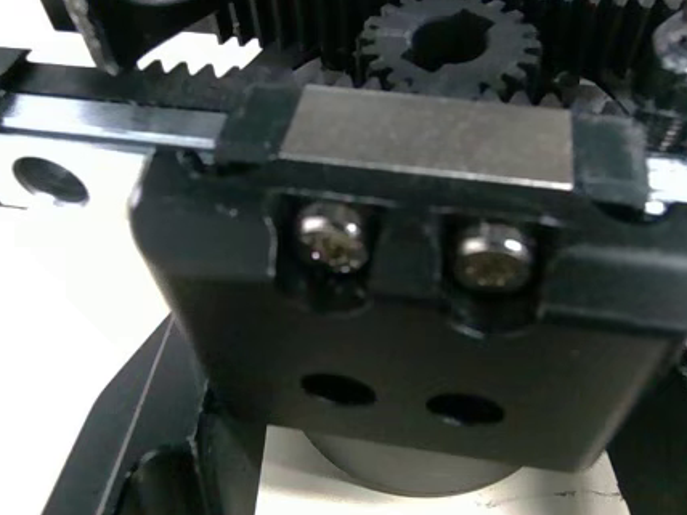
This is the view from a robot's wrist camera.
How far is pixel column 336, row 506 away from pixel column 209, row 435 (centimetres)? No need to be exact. approximately 4 centimetres
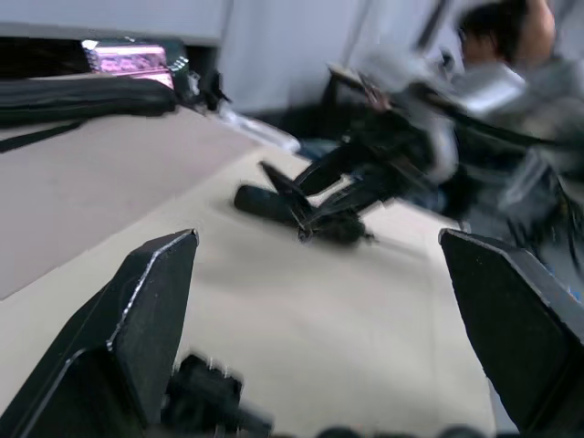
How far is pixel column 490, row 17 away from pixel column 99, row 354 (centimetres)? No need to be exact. approximately 114 centimetres
